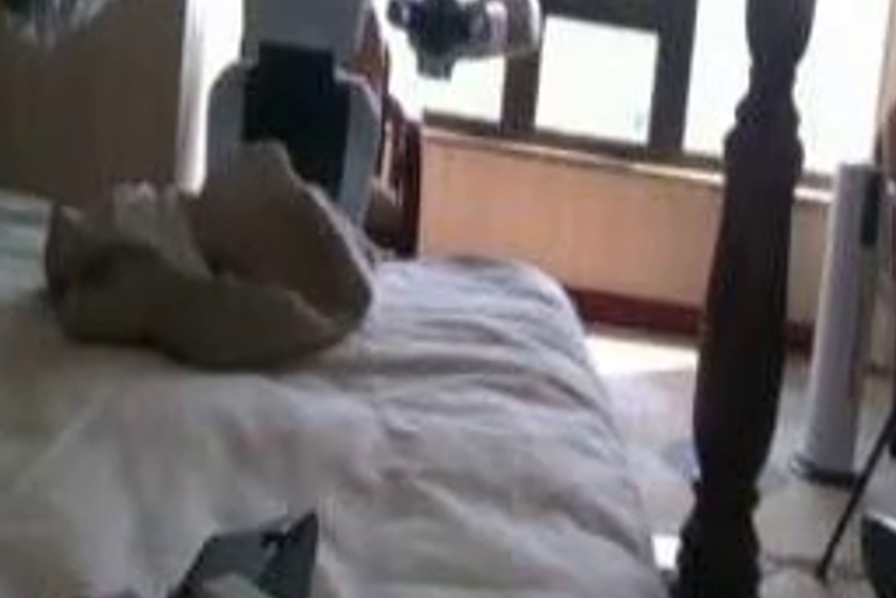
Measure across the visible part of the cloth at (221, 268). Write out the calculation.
Physical size: about 30.0 cm
Opposite edges: (62, 322), (347, 226)
Size in pixels = sqrt((347 - 62)^2 + (322 - 226)^2) = 301 px
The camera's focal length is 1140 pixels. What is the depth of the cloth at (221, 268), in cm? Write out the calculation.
Distance from the camera = focal length * physical size / size in pixels = 1140 * 30.0 / 301 = 113.6 cm
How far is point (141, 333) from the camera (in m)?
1.093
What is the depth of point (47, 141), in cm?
333.4
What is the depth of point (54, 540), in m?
0.672
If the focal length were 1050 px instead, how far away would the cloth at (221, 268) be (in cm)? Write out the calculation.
Distance from the camera = focal length * physical size / size in pixels = 1050 * 30.0 / 301 = 104.7 cm
